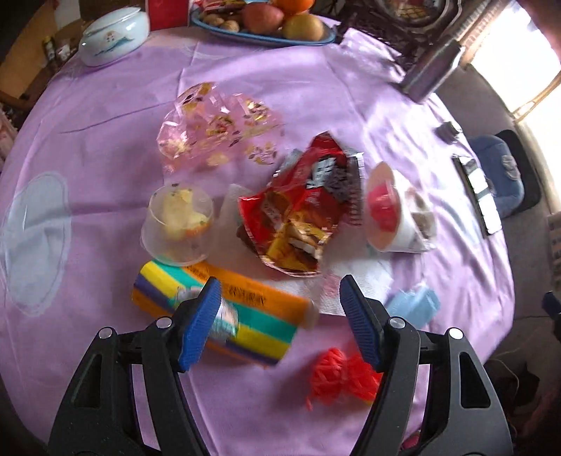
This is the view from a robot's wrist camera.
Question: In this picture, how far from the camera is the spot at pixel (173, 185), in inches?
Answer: Roughly 5.4 in.

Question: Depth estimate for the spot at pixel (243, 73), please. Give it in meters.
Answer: Maybe 0.233 m.

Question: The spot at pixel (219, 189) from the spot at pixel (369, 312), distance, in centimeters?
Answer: Close to 14.5 cm.

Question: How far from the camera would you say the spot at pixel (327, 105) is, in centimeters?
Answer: Roughly 24.8 cm.

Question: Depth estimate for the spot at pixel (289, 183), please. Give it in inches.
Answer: 5.8 in or so.

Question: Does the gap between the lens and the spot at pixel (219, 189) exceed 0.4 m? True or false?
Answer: false

